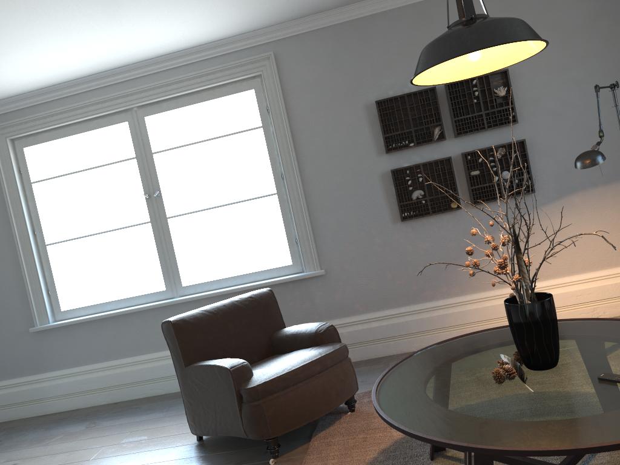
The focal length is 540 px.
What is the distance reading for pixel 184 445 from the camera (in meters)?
3.34

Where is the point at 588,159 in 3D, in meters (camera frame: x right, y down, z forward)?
(1.43, -0.36, 2.76)

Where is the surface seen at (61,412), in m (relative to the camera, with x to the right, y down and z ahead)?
(-2.17, 1.60, 4.69)

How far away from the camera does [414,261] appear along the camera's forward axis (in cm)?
425

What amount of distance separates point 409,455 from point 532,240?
86.9 inches

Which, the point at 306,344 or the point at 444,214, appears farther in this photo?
the point at 444,214

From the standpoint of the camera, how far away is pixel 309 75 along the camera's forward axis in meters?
4.27

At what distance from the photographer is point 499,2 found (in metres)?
4.04

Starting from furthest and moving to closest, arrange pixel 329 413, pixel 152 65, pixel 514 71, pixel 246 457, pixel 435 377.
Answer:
pixel 152 65 → pixel 514 71 → pixel 329 413 → pixel 246 457 → pixel 435 377

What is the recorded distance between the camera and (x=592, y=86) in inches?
157

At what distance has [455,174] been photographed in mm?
4162

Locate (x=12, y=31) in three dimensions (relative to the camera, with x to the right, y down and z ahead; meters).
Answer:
(-1.84, -1.22, 3.32)

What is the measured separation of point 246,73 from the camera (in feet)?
14.2

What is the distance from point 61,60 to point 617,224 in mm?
4319

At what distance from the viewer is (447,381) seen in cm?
213

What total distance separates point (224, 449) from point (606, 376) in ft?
7.08

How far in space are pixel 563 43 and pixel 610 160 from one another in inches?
36.8

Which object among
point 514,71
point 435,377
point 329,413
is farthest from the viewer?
point 514,71

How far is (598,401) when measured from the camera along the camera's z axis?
1.68m

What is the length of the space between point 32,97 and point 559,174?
14.2 ft

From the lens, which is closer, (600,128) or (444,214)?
(600,128)

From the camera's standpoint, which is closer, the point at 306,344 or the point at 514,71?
the point at 306,344

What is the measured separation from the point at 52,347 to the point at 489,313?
3.73 metres
